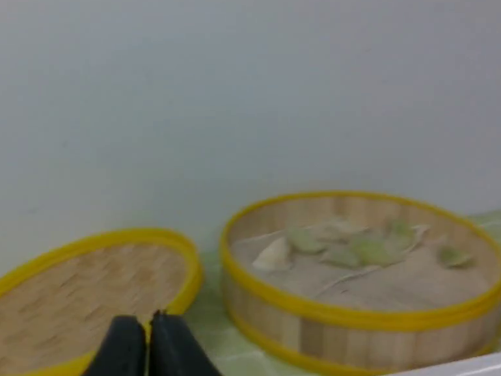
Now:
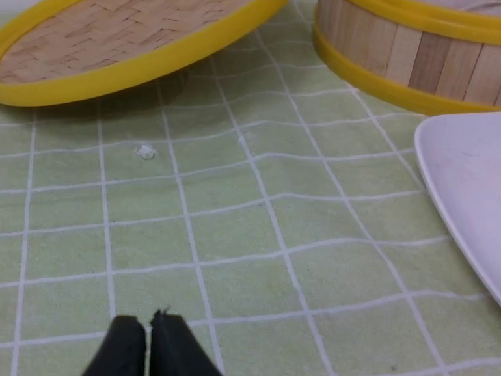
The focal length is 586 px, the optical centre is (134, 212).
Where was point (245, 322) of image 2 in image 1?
out of view
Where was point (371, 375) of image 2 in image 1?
out of view
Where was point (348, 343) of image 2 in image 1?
out of view
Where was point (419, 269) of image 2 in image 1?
out of view
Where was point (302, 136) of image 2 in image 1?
out of view
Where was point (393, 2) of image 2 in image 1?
[276, 292]
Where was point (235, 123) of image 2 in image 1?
out of view
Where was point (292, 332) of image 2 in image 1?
out of view
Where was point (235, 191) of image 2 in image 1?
out of view
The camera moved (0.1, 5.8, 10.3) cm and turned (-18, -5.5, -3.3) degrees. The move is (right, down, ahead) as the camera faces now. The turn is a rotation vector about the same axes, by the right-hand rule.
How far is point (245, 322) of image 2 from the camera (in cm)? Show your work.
Match in image 1: out of view, so can't triangulate
Depth by eye: about 28.7 cm
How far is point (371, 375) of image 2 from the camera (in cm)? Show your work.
Match in image 1: out of view, so can't triangulate
Depth by eye: about 26.2 cm
